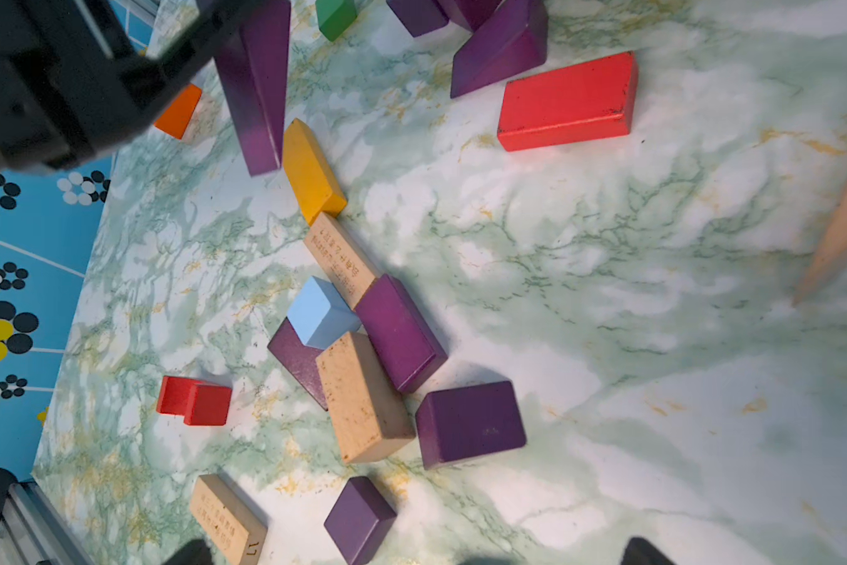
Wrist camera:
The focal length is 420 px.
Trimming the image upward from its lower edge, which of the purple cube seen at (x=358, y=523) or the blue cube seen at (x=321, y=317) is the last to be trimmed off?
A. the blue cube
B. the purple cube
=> A. the blue cube
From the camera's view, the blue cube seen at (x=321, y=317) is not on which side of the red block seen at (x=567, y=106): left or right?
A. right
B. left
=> A. right
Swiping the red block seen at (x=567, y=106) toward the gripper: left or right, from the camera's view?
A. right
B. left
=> B. left
